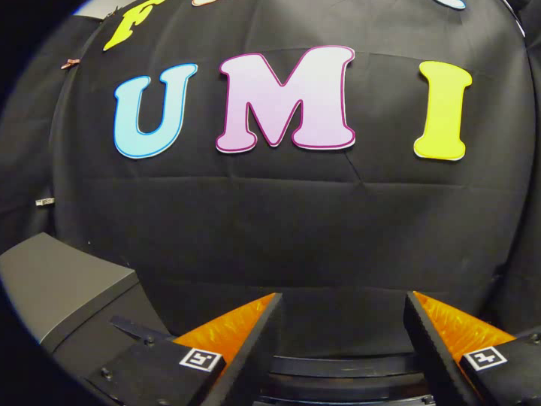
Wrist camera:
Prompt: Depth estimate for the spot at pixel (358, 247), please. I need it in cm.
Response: About 57.7cm.

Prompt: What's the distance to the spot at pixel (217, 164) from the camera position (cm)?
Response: It's 61.2cm away.

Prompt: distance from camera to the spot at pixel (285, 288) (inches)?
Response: 25.4in or so.

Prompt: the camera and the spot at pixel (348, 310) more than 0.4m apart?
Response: Yes

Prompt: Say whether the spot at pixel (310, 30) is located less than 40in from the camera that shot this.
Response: Yes

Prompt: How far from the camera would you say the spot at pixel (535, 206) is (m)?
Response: Somewhere near 0.406m.

